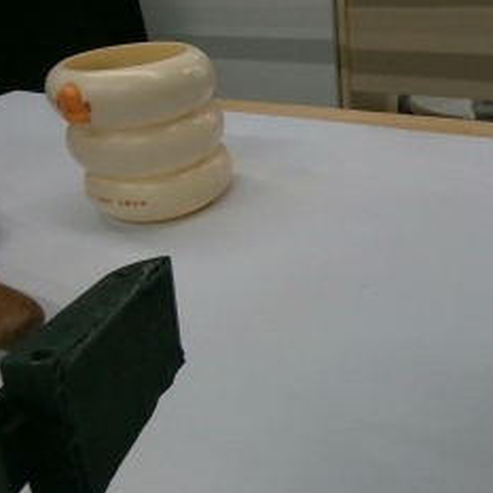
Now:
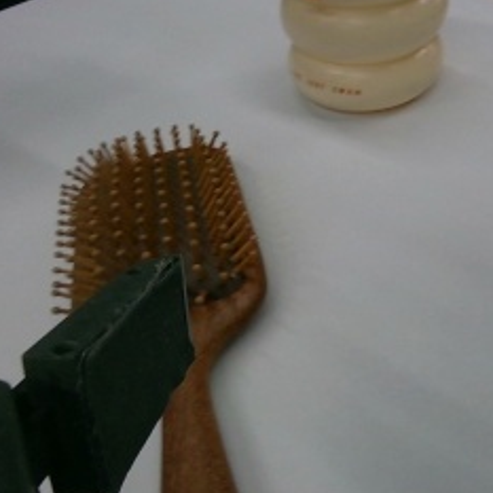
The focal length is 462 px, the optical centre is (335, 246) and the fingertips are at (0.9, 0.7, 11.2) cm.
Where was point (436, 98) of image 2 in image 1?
[231, 202]
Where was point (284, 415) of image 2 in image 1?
out of view
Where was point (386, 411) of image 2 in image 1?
out of view
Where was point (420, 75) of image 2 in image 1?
[206, 182]
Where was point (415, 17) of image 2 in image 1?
[194, 132]
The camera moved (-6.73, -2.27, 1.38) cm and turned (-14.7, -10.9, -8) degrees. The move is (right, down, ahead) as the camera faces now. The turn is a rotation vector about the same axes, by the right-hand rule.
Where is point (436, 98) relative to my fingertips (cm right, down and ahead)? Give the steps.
Match in image 1: (231, 202)
Lens distortion: small
Corrected for the turn = (231, 202) rotated by (14.7, 10.9, 8) degrees = (333, 70)
Disparity in x = 333 − 436 = -103 px
Pixels from centre = 333 − 335 = -2 px
Depth = (focal length × move right − pixels from centre × move ahead) ÷ disparity = (462 × (-6.73) − (-2) × 1.38) ÷ (-103) = (-3109.26 − (-2.76)) ÷ (-103) = -3106.5 ÷ (-103) = 30.2 cm
Right of the camera ≈ 6.7 cm
Down from the camera ≈ -9.8 cm
Offset = (right, down, depth) − fingertips = (6.7, -9.8, 30.2) − (0.9, 0.7, 11.2) = (5.8, -10.5, 19.0) cm
Between the fingers? no
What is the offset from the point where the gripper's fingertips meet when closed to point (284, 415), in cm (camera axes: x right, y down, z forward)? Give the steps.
Match in image 1: out of view, so can't triangulate
Depth ≈ 16.9 cm
Right of the camera = (x − centre x) × depth ÷ focal length = (284 − 335) × 16.9 ÷ 462 = -1.9 cm
Down from the camera = (y − centre y) × depth ÷ focal length = (415 − 246) × 16.9 ÷ 462 = 6.2 cm
Offset = (right, down, depth) − fingertips = (-1.9, 6.2, 16.9) − (0.9, 0.7, 11.2) = (-2.8, 5.5, 5.7) cm
Between the fingers? no
